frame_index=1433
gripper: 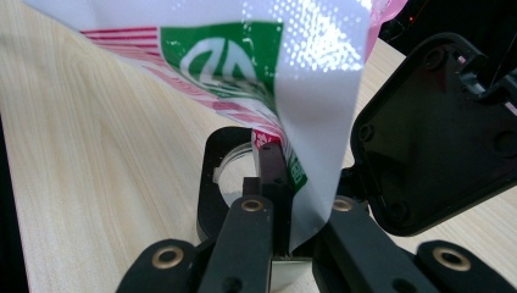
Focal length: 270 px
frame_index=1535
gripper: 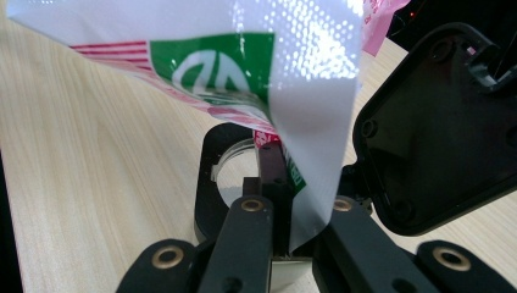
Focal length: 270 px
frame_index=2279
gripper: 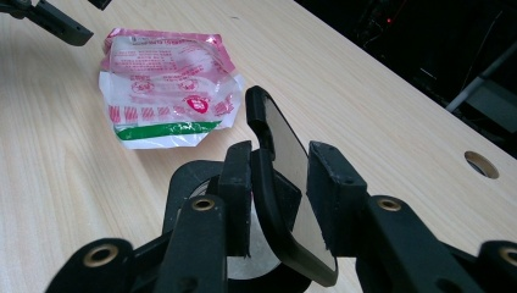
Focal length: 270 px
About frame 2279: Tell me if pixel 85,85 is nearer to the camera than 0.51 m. Yes
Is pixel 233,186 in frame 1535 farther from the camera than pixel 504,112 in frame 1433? Yes
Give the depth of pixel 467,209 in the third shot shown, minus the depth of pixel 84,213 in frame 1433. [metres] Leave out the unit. 0.121
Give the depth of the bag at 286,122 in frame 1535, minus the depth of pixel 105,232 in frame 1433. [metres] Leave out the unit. -0.123
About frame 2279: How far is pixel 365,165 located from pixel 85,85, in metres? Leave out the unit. 0.323
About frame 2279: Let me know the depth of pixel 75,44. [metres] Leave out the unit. 0.227
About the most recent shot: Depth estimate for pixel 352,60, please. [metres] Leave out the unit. 0.494
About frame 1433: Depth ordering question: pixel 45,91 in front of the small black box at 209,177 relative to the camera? No
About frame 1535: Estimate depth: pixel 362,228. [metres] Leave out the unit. 0.066
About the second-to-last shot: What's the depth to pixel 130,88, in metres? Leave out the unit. 0.273
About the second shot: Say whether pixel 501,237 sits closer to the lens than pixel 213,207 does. No
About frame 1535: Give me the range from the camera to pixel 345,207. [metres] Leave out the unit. 0.075
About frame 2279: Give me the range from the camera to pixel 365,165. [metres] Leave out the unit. 0.312
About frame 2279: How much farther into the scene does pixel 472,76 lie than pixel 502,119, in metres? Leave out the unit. 0.202
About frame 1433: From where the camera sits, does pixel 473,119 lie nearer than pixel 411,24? Yes
